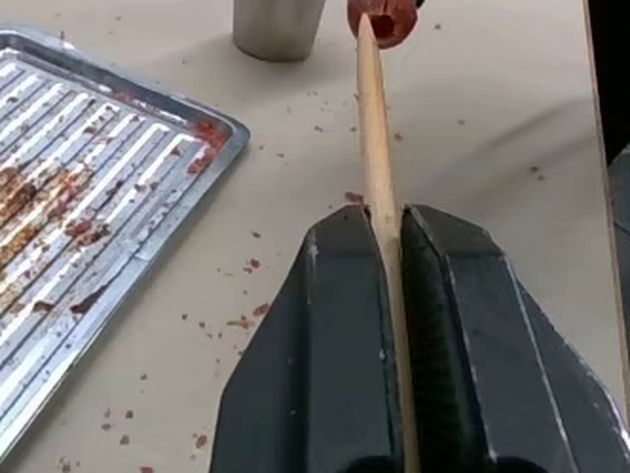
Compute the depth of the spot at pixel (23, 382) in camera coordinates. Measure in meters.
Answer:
It's 0.233 m away.
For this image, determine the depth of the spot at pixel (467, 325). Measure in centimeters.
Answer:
6.9 cm from the camera.
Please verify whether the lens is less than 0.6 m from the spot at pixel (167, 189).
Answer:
Yes.
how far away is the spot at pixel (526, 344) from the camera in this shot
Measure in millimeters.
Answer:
Its depth is about 69 mm.
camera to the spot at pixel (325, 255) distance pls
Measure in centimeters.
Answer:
7.9 cm, roughly.
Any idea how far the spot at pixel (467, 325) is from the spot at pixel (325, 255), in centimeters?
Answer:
Estimated: 1.7 cm.
